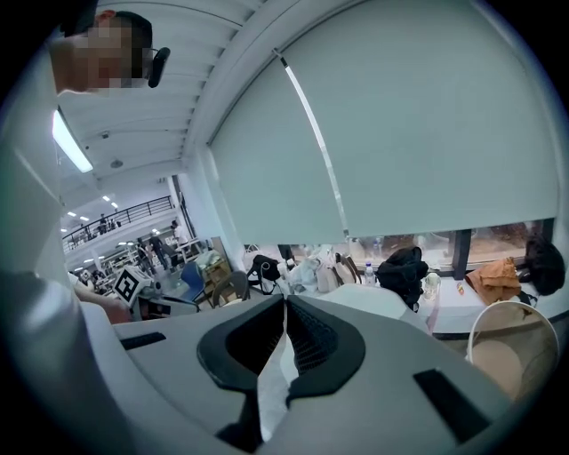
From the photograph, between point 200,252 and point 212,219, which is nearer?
point 212,219

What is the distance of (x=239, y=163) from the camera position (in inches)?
61.30

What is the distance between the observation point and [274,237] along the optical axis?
157.0 cm

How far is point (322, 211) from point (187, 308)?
102.2 centimetres

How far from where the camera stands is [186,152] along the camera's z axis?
7.351 feet

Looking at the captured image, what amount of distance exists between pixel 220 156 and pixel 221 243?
149.2 centimetres

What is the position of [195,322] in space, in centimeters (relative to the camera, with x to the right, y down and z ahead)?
(-4.8, 4.9, 5.7)

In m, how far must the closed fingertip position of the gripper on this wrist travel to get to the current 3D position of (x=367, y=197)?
0.922

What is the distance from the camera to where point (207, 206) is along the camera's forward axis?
2270 millimetres

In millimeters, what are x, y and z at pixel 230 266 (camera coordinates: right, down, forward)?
(-1000, 644, 2386)

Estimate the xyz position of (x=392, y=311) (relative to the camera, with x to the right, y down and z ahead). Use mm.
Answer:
(609, 447, 568)

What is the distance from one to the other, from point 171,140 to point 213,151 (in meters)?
0.990

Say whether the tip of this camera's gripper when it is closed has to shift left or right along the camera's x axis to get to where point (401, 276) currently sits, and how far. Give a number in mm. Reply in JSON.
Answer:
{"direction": "right", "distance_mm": 658}

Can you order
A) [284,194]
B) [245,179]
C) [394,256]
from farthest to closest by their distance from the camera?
[245,179], [284,194], [394,256]

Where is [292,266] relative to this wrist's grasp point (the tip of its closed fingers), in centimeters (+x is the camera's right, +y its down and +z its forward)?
(9.8, 33.7, 139.1)

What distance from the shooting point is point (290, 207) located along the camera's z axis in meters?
1.256

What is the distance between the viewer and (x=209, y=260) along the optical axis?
192.8 centimetres

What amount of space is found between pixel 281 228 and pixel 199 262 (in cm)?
145.6

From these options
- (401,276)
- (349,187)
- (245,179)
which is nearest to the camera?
(401,276)

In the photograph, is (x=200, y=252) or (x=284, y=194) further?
(x=200, y=252)

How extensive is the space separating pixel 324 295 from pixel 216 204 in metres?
2.044

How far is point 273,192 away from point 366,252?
1161 mm

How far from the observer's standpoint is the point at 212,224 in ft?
7.705

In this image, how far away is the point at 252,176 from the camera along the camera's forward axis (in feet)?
4.800

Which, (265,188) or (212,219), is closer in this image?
(265,188)

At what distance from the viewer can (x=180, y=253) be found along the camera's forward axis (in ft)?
9.561

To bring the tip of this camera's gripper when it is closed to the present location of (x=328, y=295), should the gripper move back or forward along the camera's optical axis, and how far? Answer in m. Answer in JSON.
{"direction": "forward", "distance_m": 0.756}
